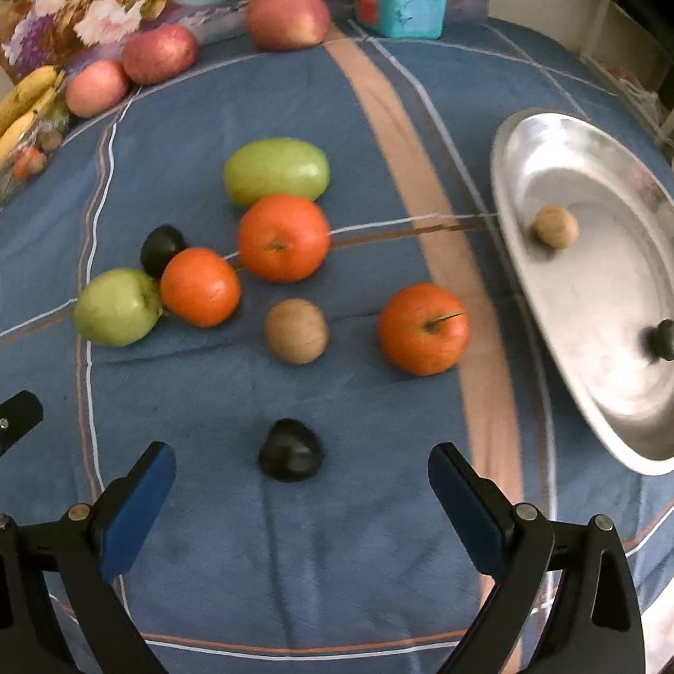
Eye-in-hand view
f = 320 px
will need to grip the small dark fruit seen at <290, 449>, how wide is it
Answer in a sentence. Edge to edge, the small dark fruit seen at <290, 449> spans 2.5 centimeters.
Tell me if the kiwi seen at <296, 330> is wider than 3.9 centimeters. No
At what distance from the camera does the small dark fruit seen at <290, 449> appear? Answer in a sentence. Along the camera's viewing axis, the small dark fruit seen at <290, 449> is 11.9 centimeters out.
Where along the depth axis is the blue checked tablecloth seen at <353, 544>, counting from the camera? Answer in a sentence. In camera coordinates, the blue checked tablecloth seen at <353, 544> has a depth of 12.2 centimeters.
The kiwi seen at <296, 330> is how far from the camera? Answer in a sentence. In this image, the depth of the kiwi seen at <296, 330> is roughly 12.4 centimeters.
